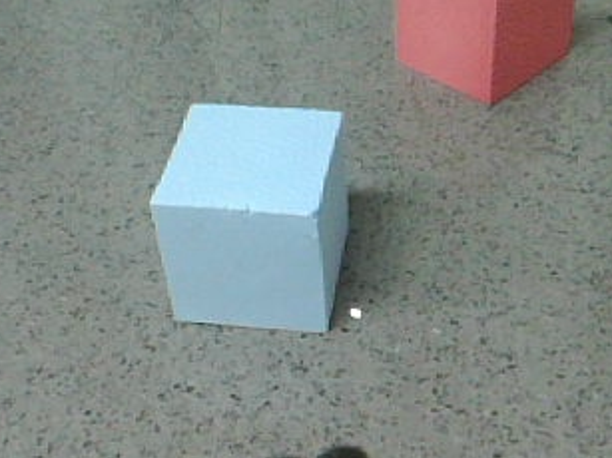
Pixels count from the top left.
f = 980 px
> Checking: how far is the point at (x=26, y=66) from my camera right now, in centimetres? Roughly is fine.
52 centimetres
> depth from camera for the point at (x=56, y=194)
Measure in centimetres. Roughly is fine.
44 centimetres
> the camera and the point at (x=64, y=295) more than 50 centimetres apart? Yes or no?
no
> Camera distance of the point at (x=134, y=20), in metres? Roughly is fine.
0.55 metres
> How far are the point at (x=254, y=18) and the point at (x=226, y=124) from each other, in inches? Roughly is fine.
7 inches
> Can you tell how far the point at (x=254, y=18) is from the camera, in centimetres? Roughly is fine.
54 centimetres
